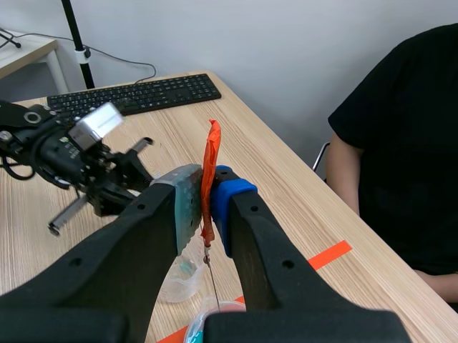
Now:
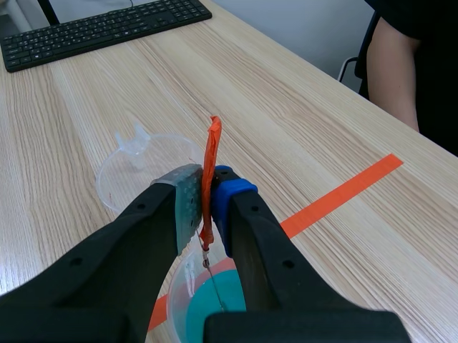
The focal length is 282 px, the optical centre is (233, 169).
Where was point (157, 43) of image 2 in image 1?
[174, 116]
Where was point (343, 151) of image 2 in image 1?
[309, 234]
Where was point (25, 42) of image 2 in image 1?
[67, 103]
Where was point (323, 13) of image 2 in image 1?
[312, 101]
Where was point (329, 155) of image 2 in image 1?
[298, 236]
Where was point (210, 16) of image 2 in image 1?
[220, 97]
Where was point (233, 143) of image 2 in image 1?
hidden
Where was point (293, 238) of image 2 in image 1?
hidden
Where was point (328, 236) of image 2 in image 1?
hidden
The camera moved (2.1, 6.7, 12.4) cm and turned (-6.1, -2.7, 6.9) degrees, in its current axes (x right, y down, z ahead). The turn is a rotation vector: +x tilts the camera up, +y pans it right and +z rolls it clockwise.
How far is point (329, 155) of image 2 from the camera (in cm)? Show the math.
In image 1: (298, 236)
Lens distortion: small
With the camera's turn undone = (298, 236) rotated by (6.1, 2.7, -6.9) degrees = (317, 197)
Shift in y = 197 - 155 = 42 px
Pixels from centre = 197 - 169 = 28 px
Depth = (focal length * move down - pixels from centre * move ahead) / shift = (282 * 6.7 - 28 * 12.4) / 42 = (1889.4 - 347.2) / 42 = 1542.2 / 42 = 36.7 cm
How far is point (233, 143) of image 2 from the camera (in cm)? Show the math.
In image 1: hidden, so can't triangulate
Depth ~ 38.3 cm
